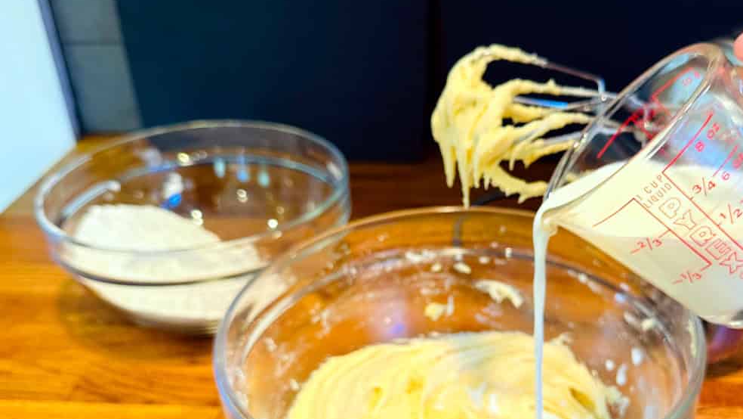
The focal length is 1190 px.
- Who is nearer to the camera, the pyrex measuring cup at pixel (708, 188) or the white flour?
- the pyrex measuring cup
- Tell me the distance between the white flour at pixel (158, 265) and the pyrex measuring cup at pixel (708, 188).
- 11.9 inches
